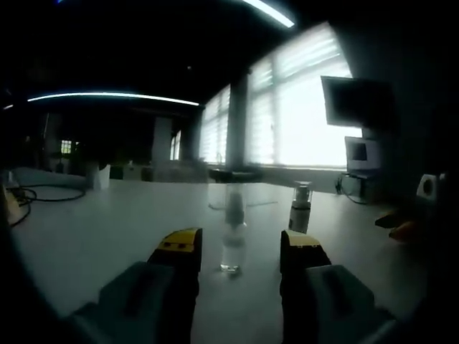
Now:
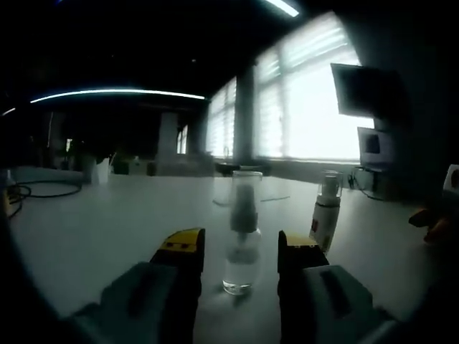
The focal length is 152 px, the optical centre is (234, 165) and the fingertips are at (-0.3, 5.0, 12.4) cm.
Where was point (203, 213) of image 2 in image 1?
[198, 217]
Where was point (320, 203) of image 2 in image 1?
[295, 207]
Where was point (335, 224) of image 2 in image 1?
[306, 224]
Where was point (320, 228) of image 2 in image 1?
[295, 227]
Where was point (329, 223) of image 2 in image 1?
[302, 223]
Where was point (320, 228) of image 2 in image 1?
[294, 227]
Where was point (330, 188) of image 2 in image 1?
[302, 194]
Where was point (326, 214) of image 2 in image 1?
[299, 216]
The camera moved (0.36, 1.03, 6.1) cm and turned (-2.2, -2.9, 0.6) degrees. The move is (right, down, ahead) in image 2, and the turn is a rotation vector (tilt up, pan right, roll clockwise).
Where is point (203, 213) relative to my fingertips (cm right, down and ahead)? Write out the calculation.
Same point in image 1: (198, 217)
Lens distortion: small
Corrected for the turn = (198, 217) rotated by (2.2, 2.9, -0.6) degrees = (207, 210)
Shift in x = 207 - 203 = 4 px, too small to triangulate
Depth ≈ 33.5 cm
Right of the camera ≈ -7.1 cm
Down from the camera ≈ 11.3 cm
Offset = (right, down, depth) - fingertips = (-7.1, 11.3, 33.5) - (-0.3, 5.0, 12.4) = (-6.8, 6.3, 21.1) cm
Would the fingertips close on that exact spot? no
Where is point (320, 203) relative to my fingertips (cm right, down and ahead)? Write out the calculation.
Same point in image 1: (295, 207)
Lens distortion: too large to triangulate
Depth ≈ 15.8 cm
Right of the camera ≈ 10.5 cm
Down from the camera ≈ 4.7 cm
Offset = (right, down, depth) - fingertips = (10.5, 4.7, 15.8) - (-0.3, 5.0, 12.4) = (10.8, -0.3, 3.4) cm
Would the fingertips close on that exact spot? no
